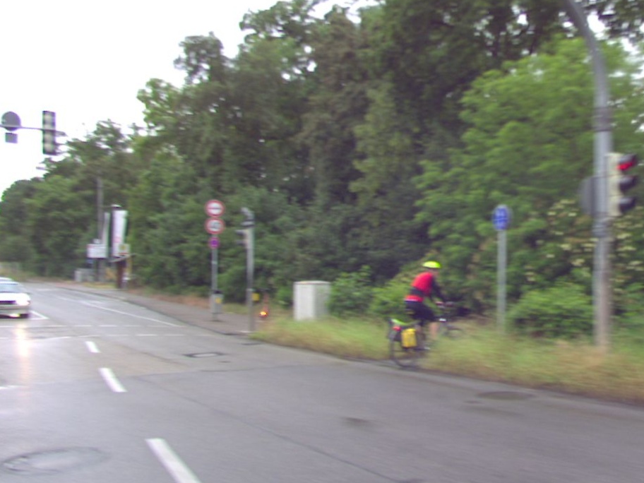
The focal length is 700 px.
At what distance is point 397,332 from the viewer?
39.2 ft

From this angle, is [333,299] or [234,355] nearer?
[234,355]

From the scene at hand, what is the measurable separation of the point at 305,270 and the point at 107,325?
909cm

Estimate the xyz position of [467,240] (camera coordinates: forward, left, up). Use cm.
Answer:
(1888, -396, 4)

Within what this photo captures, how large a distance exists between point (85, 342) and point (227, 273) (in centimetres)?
2199

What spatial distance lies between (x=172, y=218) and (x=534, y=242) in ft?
101

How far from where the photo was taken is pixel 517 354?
10.1 meters

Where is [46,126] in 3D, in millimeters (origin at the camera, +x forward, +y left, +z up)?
(22586, 7820, 3215)

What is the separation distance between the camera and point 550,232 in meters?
17.6

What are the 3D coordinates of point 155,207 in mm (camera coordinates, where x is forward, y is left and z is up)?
(54578, 11734, 2327)

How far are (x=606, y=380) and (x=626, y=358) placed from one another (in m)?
0.40

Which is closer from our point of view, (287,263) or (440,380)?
(440,380)

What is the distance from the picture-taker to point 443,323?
41.5 feet

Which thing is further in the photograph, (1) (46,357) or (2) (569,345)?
(1) (46,357)

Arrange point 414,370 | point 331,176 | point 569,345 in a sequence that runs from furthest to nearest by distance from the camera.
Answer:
point 331,176 → point 414,370 → point 569,345

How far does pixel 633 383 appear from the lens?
7986 millimetres

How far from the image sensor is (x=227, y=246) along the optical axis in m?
38.5

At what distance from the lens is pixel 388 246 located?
2773cm

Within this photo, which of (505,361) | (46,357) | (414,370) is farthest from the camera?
(46,357)

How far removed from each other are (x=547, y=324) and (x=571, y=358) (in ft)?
4.41

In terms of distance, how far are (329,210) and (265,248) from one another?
137 inches

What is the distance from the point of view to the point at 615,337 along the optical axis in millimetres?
8879

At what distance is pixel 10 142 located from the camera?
862 inches
